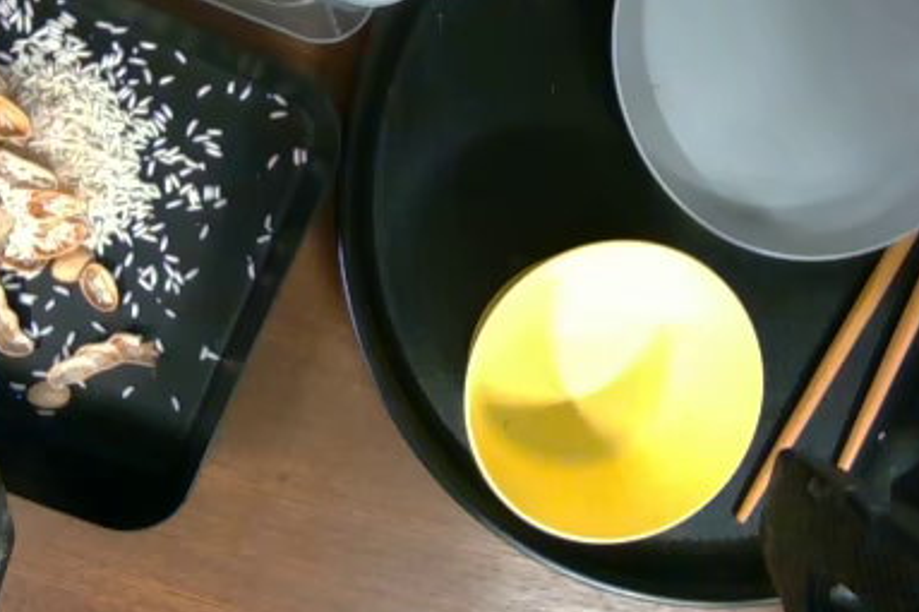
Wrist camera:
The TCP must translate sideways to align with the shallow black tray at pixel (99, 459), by 4.8 inches to the left.
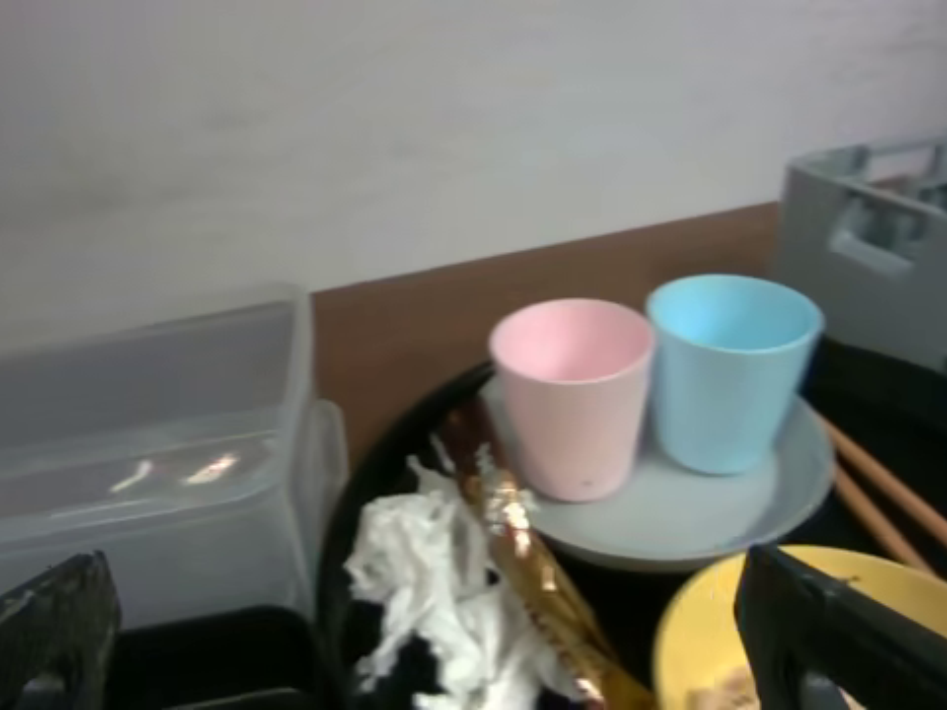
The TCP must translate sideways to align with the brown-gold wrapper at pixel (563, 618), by 2.0 inches to the right.
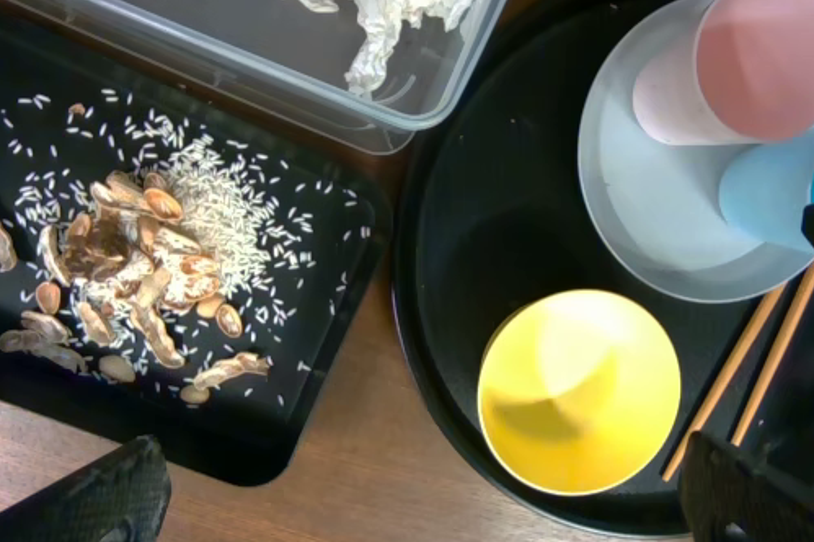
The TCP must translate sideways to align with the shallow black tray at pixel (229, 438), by 4.8 inches to the left.
